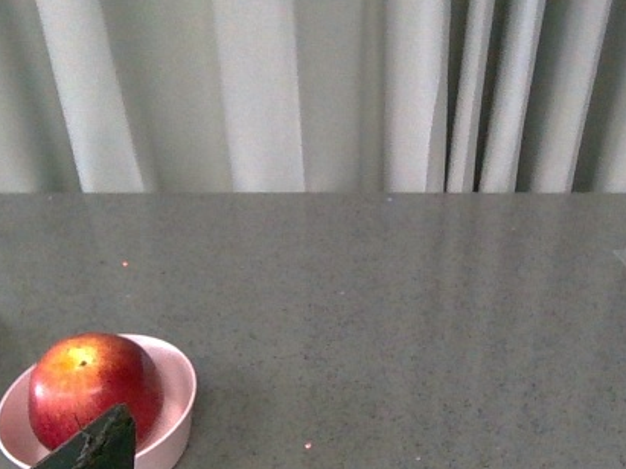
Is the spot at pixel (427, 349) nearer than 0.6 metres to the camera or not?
yes
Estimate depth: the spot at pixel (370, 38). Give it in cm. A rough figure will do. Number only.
67
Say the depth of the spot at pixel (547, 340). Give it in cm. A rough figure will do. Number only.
48
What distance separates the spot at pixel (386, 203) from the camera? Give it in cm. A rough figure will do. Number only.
72
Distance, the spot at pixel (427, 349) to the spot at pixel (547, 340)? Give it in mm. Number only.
101
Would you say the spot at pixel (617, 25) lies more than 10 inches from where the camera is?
yes
